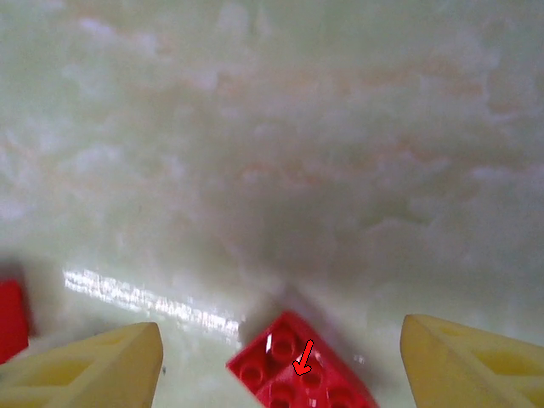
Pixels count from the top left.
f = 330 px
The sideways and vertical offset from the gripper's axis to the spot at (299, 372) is 0.8 centimeters right and 4.3 centimeters down.
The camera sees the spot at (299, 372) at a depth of 13.0 centimeters.
